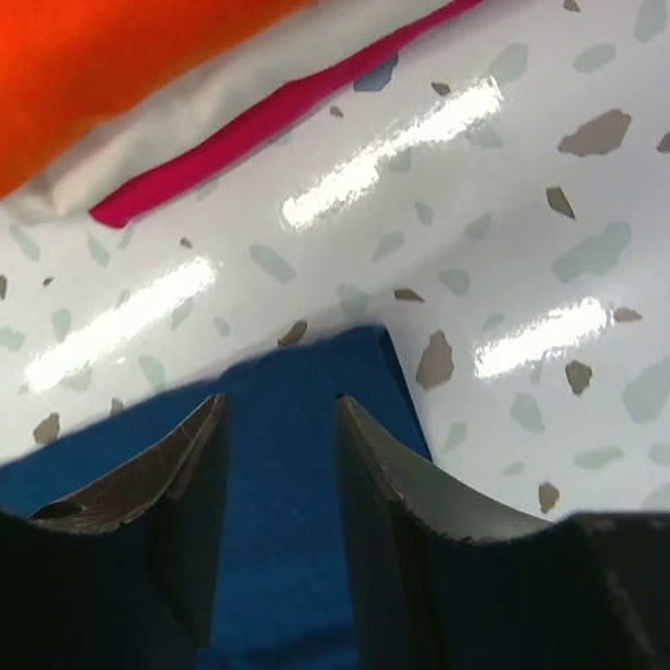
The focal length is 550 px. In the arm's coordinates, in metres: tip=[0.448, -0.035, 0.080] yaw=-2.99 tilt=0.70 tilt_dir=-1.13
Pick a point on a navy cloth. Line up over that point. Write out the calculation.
Navy cloth: pixel (274, 546)
Spot straight below the gripper: (320, 356)
Error right in the picture ≈ -0.020 m
Error up in the picture ≈ -0.087 m
Picture right, in the arm's axes = (cos(yaw), sin(yaw)) = (cos(-2.99), sin(-2.99)) = (-0.989, -0.151)
Picture up, in the arm's axes = (-sin(yaw), cos(yaw)) = (0.151, -0.989)
Move = error right * picture right + error up * picture up = -0.020 * (-0.989, -0.151) + (-0.087) * (0.151, -0.989) = (0.007, 0.089) m
New position = tip + move = (0.448, -0.035) + (0.007, 0.089) = (0.455, 0.054) m
Length of the move = sqrt(0.007^2 + 0.089^2) = 0.089 m
Lined up to begin with (within 0.02 m)? 0.089 >= 0.02, so no
